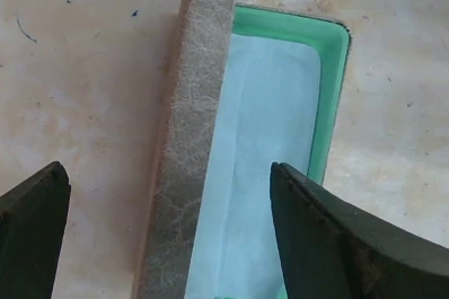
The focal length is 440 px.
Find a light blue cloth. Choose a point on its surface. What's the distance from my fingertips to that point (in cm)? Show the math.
Where the fingertips would meet: at (169, 176), depth ≈ 14.9 cm
Light blue cloth: at (270, 89), depth ≈ 22.4 cm
Ahead = object depth − fingertip depth = 22.4 − 14.9 = 7.5 cm
Right of the fingertips ≈ 5.1 cm
Down from the fingertips ≈ -3.4 cm
Total distance = √(ahead² + right² + down²) = √(7.5² + 5.1² + (-3.4)²) = 9.7 cm
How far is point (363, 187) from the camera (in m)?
0.230
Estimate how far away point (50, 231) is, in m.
0.129
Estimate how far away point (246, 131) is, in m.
0.223
